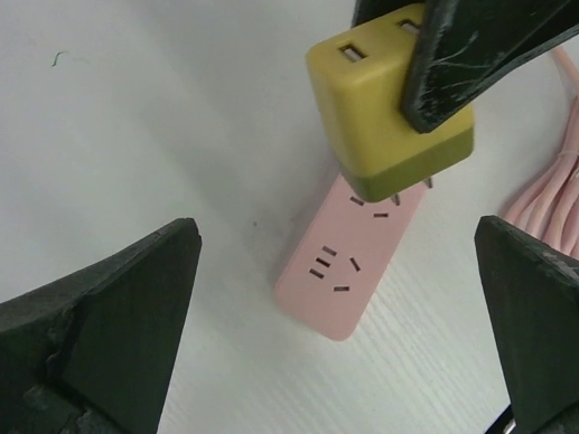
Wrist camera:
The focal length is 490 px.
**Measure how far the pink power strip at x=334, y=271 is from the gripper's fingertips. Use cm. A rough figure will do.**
About 9 cm.

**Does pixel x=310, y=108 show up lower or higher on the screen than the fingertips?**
Higher.

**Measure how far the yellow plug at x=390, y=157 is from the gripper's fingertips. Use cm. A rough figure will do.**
About 3 cm.

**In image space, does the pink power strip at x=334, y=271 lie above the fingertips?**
No.

